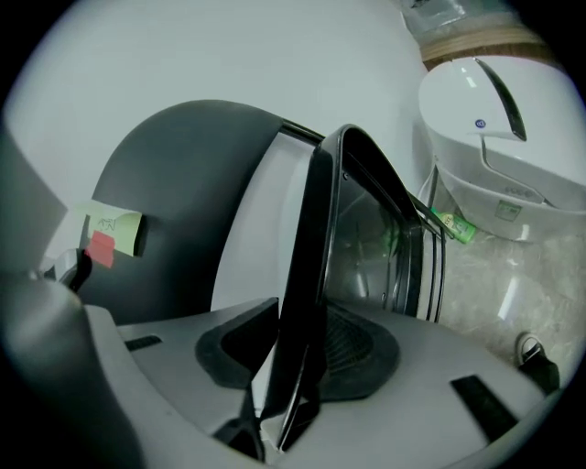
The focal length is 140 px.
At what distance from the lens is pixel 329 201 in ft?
0.330

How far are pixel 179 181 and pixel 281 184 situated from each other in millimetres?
156

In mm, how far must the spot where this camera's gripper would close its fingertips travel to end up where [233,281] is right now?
179

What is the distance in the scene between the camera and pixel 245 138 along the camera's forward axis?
5.82 inches

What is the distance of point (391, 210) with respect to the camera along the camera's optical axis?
0.809ft

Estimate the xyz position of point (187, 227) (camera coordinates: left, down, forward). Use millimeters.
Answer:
(109, -4, 122)

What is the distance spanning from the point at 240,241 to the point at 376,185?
0.253 metres

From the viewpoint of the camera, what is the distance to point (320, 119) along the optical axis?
226mm

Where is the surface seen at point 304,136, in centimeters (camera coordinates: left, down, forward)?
(-1.7, -14.5, 18.6)

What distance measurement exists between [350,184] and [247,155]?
5.56 inches

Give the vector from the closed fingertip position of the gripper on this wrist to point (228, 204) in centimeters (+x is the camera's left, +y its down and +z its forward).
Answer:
(6.6, -8.3, 4.0)

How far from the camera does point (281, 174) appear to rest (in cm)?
22.9

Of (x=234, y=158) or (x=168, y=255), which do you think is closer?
(x=168, y=255)

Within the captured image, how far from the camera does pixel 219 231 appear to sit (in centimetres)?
14.3

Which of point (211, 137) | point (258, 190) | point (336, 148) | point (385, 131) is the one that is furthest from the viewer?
point (385, 131)

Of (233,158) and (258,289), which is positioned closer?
(233,158)

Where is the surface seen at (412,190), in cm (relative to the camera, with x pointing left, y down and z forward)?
(-43.3, -15.0, 40.1)

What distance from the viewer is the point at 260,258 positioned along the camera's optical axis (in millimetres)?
253

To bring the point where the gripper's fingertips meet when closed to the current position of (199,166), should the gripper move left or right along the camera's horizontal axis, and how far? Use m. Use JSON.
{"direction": "left", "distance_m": 0.096}

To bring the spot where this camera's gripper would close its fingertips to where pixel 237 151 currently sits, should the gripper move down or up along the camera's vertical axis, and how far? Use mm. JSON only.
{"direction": "up", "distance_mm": 147}

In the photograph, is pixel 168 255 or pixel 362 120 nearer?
pixel 168 255

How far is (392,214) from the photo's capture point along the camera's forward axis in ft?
0.825

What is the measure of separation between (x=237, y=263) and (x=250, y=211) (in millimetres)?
98

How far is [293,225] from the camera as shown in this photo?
26.2 cm

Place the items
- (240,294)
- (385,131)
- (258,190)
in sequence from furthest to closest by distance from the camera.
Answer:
(385,131), (240,294), (258,190)

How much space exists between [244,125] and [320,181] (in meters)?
0.132

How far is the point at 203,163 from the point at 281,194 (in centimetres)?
13.5
